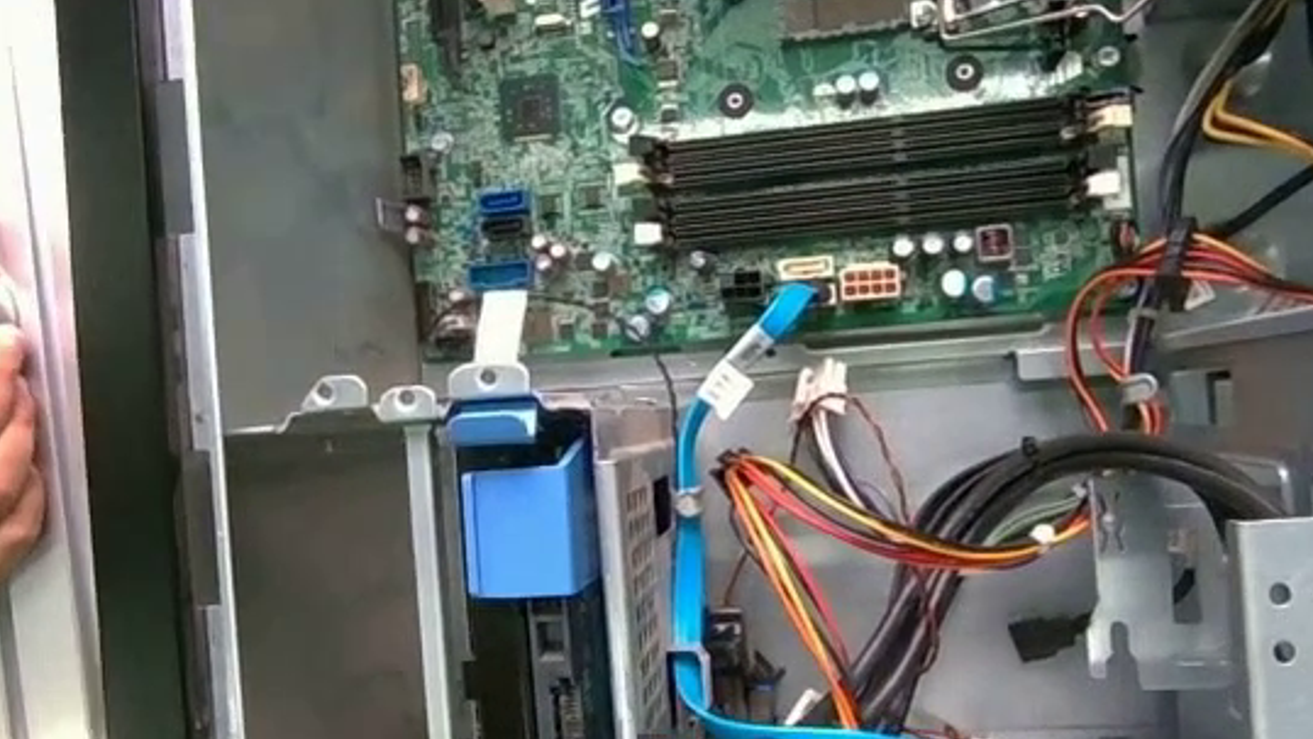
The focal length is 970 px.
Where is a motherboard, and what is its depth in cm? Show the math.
Position in the image: (730, 54)
Opposite edges: (401, 85), (1128, 85)
Apparent size = 1128 − 401 = 727 px
Real size ≈ 24.3 cm
Distance = focal length × real size / apparent size = 970 × 24.3 / 727 = 32.4 cm
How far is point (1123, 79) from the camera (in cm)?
30.2
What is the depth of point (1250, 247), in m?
0.305
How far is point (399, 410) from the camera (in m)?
0.198
